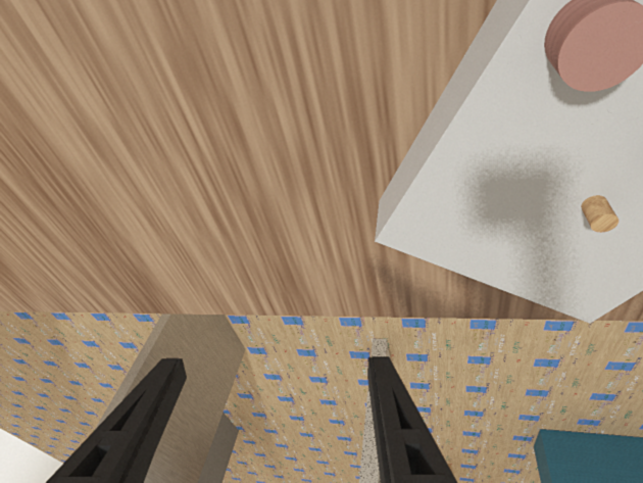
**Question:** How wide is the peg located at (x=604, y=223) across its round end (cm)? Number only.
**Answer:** 1.0

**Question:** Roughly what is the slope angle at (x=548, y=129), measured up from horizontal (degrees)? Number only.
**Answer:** 0

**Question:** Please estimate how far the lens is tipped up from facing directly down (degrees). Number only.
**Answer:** 45

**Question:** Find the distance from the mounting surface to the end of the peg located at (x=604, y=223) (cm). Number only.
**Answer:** 1.3

